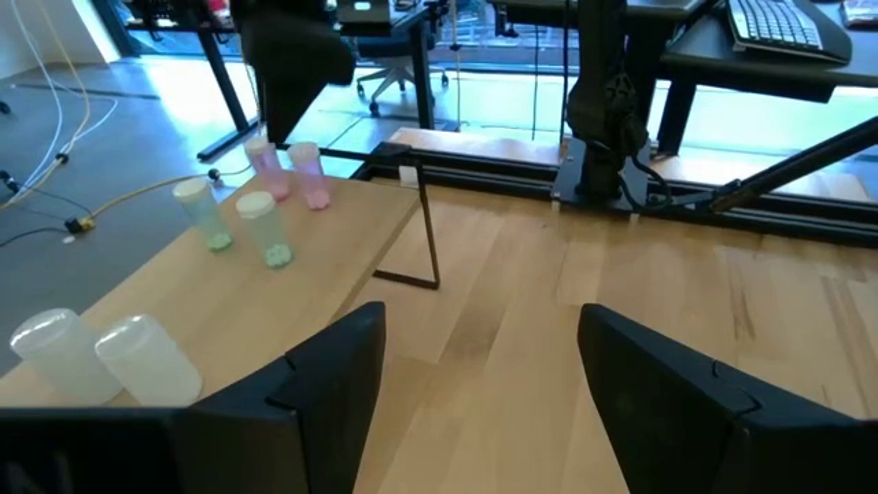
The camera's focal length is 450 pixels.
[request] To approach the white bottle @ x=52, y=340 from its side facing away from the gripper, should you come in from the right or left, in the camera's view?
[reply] left
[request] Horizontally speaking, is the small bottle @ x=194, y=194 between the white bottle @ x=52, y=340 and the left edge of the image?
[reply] no
